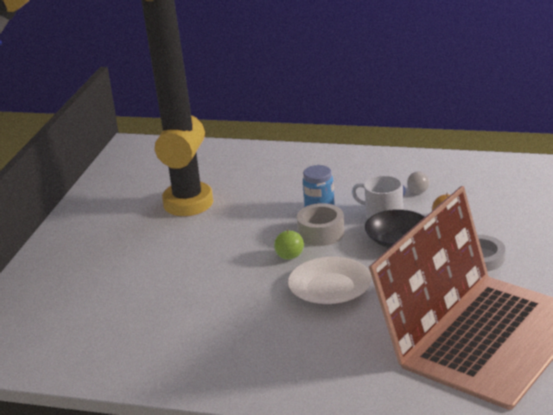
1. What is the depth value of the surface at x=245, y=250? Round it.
2.4 meters
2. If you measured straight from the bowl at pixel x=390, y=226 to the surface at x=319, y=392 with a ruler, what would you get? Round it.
0.6 meters
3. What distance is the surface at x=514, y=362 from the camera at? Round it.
2.0 meters
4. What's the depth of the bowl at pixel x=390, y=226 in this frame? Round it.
2.4 meters
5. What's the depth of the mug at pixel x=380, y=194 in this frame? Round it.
2.4 meters
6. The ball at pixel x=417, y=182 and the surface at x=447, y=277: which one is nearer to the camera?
The surface at x=447, y=277
